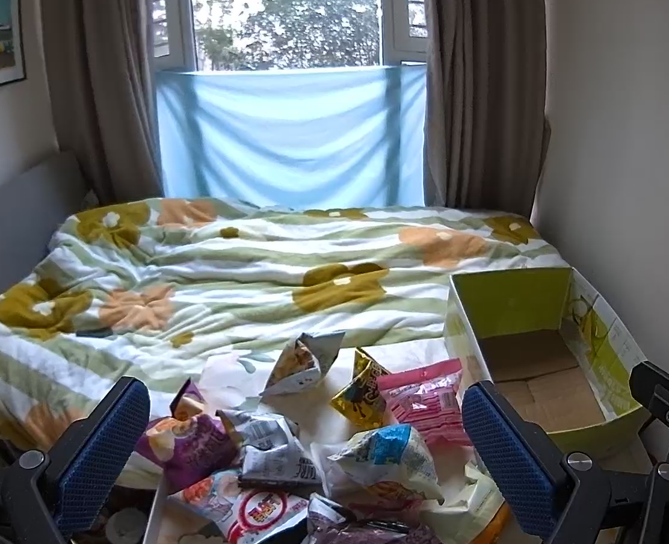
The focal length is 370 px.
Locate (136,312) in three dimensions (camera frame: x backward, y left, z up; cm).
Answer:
(-99.8, 59.0, -12.1)

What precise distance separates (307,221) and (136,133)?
869mm

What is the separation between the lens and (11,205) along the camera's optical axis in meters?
0.950

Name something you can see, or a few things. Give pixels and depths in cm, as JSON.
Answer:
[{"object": "pink packet", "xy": [425, 399], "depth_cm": 45.3}, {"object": "rumpled flowered quilt", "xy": [247, 275], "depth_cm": 115.7}, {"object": "green box", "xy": [548, 353], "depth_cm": 57.1}]

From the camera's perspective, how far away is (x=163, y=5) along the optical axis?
4.410 ft

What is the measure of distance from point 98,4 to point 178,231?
1.234 metres

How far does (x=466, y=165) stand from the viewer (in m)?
1.521

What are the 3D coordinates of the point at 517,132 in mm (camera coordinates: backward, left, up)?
(-1449, -835, 627)

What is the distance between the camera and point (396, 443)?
0.354 meters

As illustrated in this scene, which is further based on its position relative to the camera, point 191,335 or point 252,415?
point 191,335

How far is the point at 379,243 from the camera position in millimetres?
1263

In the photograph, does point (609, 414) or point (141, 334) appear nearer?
point (609, 414)

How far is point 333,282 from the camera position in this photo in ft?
3.633

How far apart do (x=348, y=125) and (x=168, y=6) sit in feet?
3.634

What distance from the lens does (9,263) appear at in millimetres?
889

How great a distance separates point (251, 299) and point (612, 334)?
91.6 centimetres

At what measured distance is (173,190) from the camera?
1.680 meters

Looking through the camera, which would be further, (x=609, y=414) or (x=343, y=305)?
(x=343, y=305)
